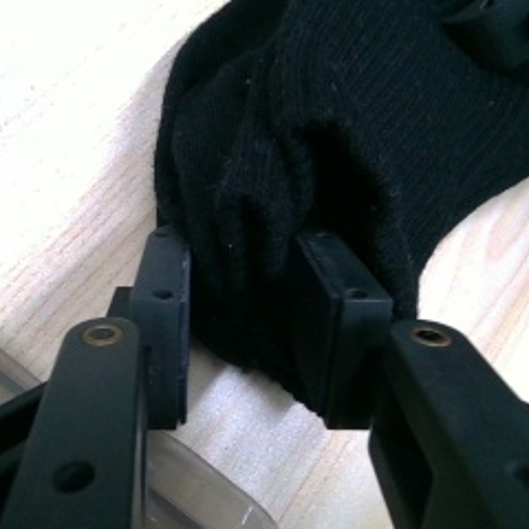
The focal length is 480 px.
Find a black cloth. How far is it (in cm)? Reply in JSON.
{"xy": [342, 126], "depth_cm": 9.0}
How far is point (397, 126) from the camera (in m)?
0.119
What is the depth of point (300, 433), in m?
0.115
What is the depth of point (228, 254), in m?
0.092
